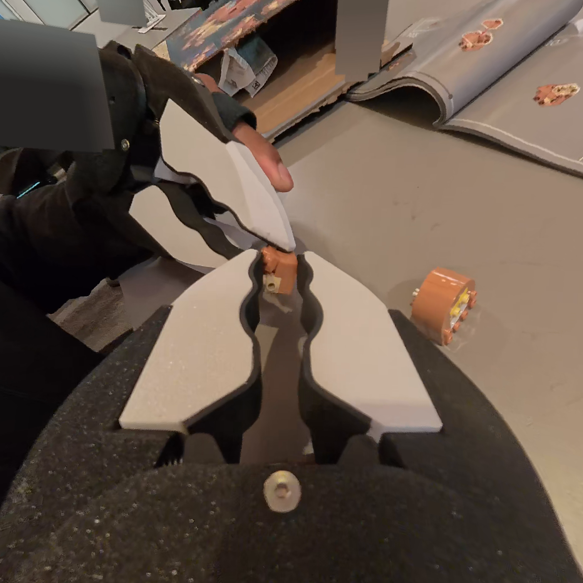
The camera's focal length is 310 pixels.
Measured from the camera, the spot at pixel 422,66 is 23 cm away.
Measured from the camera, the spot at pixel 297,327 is 21 cm away.
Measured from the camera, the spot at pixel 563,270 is 16 cm away.
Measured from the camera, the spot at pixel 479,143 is 22 cm away.
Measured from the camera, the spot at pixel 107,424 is 6 cm away.
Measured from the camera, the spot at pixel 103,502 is 5 cm away.
